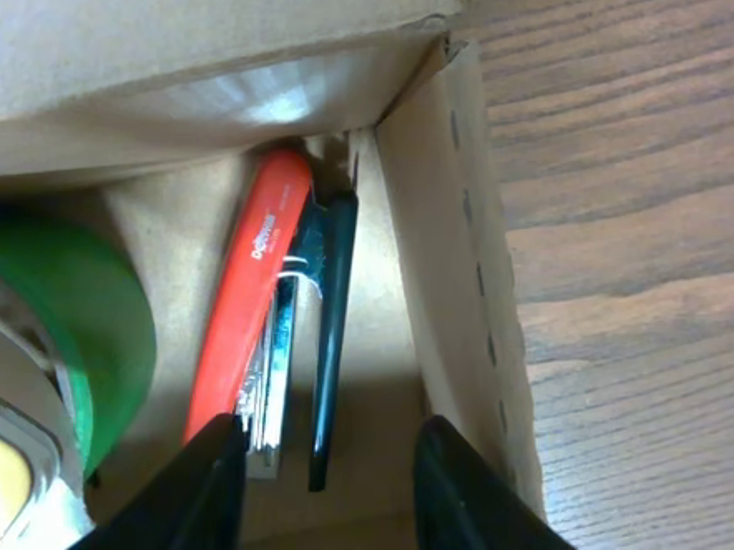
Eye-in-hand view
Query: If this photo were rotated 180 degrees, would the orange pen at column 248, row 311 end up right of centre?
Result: yes
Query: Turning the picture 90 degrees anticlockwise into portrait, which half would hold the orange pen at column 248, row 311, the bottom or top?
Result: bottom
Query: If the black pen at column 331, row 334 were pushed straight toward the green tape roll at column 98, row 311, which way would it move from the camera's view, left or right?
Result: left
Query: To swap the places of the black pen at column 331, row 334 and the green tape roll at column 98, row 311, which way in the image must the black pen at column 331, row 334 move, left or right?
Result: left
